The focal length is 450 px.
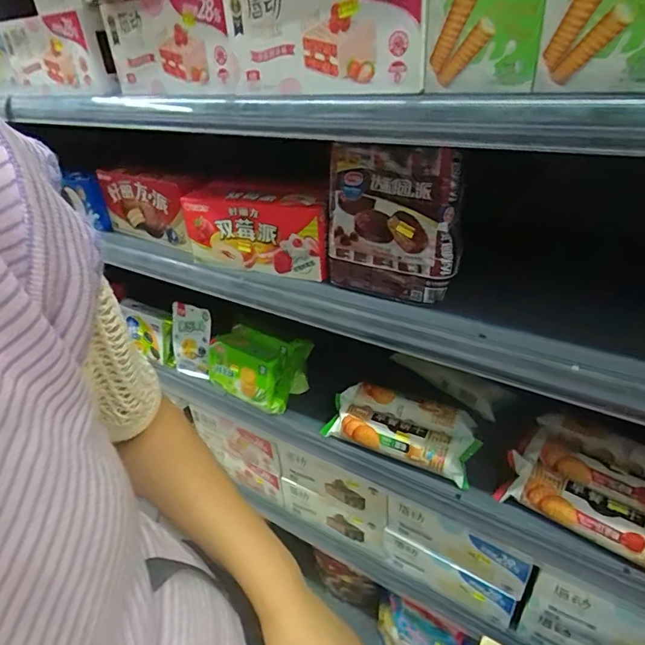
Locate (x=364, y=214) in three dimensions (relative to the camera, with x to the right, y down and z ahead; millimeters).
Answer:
(50, -130, 538)

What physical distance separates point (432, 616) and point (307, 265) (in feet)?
2.229

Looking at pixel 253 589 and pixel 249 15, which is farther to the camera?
pixel 249 15

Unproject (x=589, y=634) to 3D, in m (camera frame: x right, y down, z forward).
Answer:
(0.370, 0.433, 0.621)

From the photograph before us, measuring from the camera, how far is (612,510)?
55.0cm

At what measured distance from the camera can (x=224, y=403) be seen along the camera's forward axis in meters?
0.857

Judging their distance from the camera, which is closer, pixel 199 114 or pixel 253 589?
pixel 253 589

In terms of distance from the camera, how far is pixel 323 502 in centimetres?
86.3

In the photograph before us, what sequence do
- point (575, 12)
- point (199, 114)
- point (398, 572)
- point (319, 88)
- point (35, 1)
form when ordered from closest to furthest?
point (575, 12), point (319, 88), point (199, 114), point (35, 1), point (398, 572)

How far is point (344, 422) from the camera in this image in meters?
0.718

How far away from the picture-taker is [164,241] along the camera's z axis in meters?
0.754

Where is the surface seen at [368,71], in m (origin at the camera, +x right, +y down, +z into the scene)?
(0.044, -0.238, 0.425)

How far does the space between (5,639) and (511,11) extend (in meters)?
0.503

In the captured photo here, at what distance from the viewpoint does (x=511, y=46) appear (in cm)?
35.7

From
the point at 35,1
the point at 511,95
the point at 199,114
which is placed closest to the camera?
the point at 511,95

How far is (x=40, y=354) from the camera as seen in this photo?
0.201 meters

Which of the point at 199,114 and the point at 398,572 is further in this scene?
the point at 398,572

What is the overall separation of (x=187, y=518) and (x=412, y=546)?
53.8 cm

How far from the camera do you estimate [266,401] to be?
792 millimetres

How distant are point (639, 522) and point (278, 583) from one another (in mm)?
457

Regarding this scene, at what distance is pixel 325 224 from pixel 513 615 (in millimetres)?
666

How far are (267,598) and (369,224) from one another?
0.396 m

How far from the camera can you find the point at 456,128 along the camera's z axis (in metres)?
0.396
